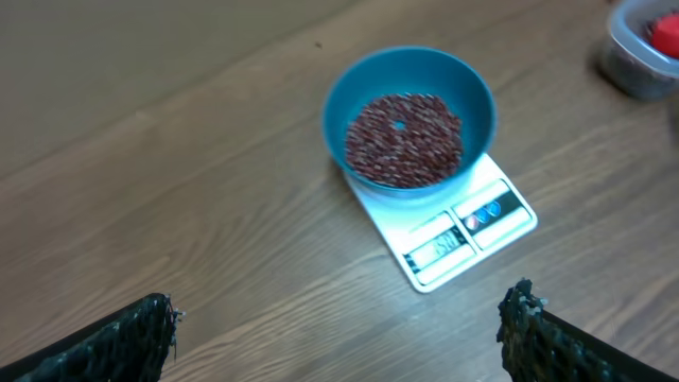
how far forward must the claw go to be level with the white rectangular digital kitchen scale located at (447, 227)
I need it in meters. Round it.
0.25 m
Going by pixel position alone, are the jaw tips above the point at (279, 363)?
Yes
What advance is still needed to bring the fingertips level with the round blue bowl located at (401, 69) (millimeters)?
340 mm
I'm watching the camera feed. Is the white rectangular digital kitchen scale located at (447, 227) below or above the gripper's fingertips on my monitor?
Above
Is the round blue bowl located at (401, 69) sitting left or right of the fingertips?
Right
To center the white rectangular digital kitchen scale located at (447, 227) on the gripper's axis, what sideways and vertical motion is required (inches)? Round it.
5 in right, 5 in down
